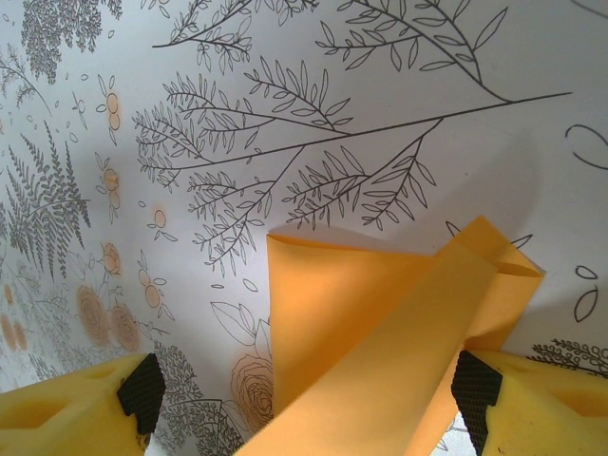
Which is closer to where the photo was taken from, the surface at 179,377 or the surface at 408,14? surface at 408,14
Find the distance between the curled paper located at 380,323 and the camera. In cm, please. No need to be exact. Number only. 9
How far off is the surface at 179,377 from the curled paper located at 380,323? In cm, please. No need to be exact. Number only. 13
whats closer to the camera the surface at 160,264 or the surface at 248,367 surface at 248,367
